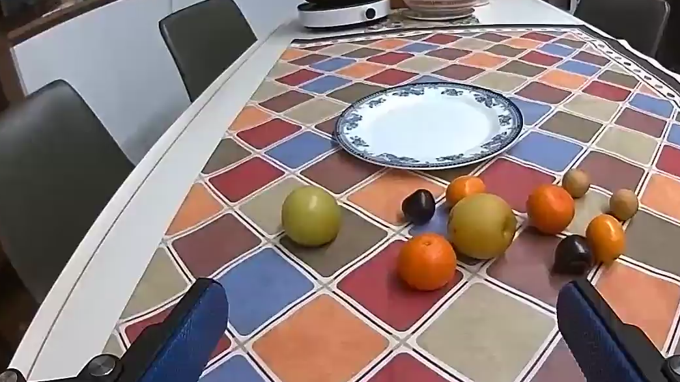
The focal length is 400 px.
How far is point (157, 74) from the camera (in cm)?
122.3
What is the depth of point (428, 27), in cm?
91.3
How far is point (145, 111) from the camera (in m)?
1.15
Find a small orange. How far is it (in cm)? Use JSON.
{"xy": [427, 259], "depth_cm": 26.0}
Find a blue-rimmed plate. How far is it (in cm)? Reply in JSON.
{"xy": [430, 123], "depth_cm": 48.1}
